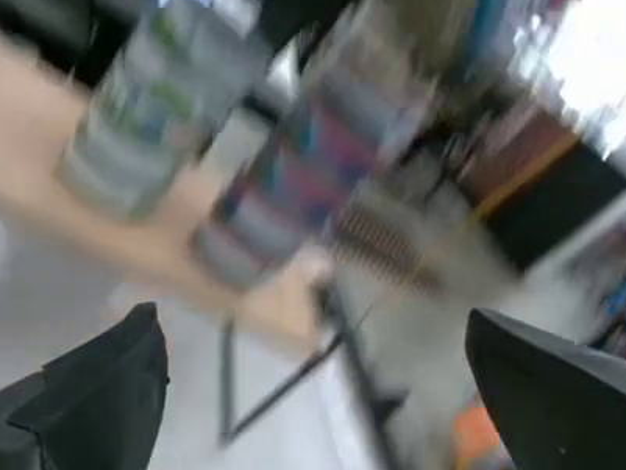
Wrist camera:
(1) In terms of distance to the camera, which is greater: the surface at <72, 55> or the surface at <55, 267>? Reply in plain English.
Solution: I think the surface at <72, 55>.
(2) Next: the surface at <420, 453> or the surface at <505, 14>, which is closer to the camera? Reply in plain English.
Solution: The surface at <505, 14> sits closer.
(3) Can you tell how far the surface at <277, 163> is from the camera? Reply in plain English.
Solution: It's 37.7 centimeters away.
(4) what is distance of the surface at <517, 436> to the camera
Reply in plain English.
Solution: Around 9.9 centimeters.
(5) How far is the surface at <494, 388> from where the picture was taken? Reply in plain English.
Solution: Maybe 10.7 centimeters.
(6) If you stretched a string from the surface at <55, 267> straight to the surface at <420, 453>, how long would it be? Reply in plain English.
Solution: My estimate is 198.4 centimeters.
